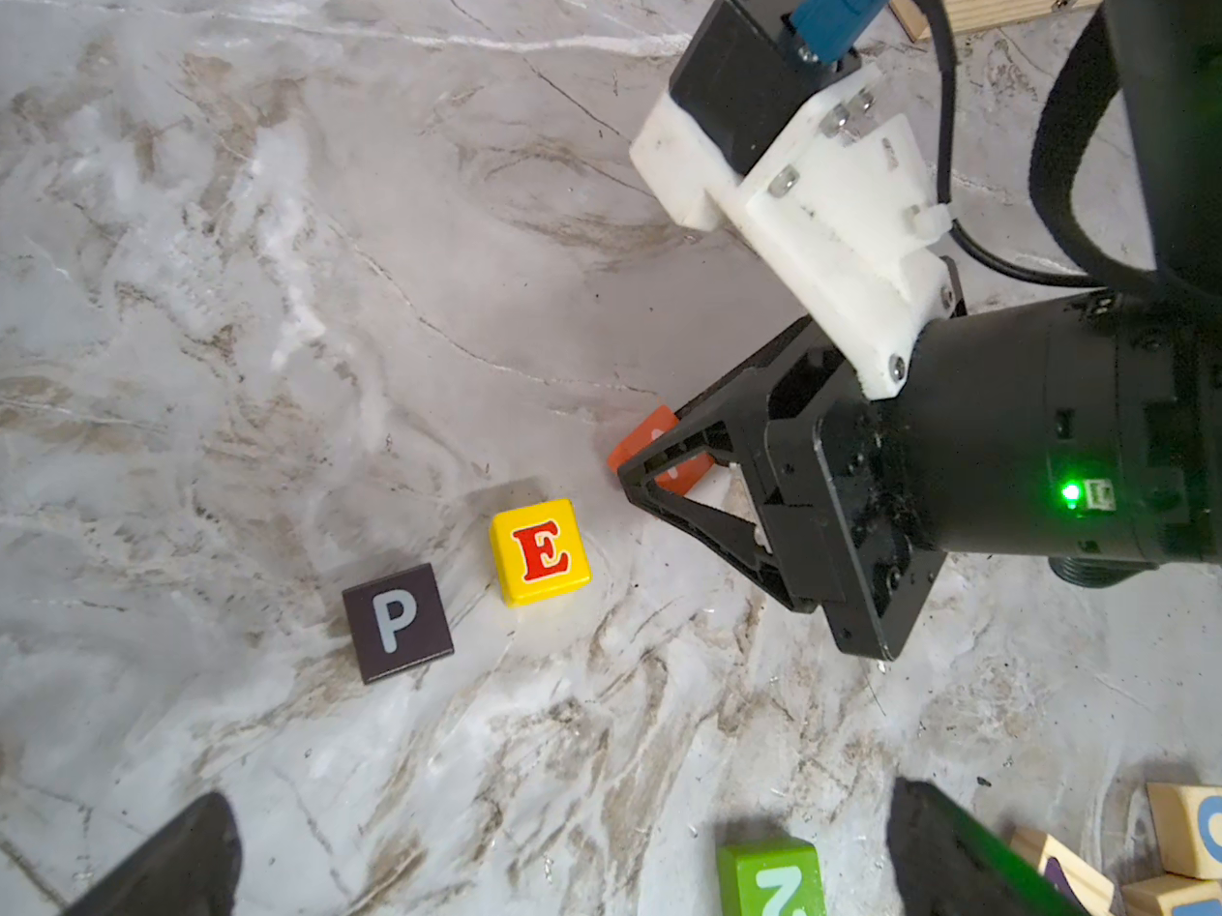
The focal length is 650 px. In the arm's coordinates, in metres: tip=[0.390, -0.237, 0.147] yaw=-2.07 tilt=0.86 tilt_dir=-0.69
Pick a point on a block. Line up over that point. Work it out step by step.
Block: pixel (771, 891)
Where the gripper would land: (487, 769)
Offset right in the image ~ 0.092 m
Offset up in the image ~ -0.034 m
Image right, in the arm's axes = (cos(yaw), sin(yaw)) = (cos(-2.07), sin(-2.07)) = (-0.479, -0.878)
Image up, in the arm's axes = (-sin(yaw), cos(yaw)) = (0.878, -0.479)
Move = offset right * image right + offset up * image up = 0.092 * (-0.479, -0.878) + (-0.034) * (0.878, -0.479) = (-0.074, -0.064) m
Goal = tip + move = (0.390, -0.237) + (-0.074, -0.064) = (0.316, -0.301) m
Distance to move = sqrt((-0.074)**2 + (-0.064)**2) = 0.098 m
Already lined up (within 0.02 m)? 0.098 >= 0.02, so no
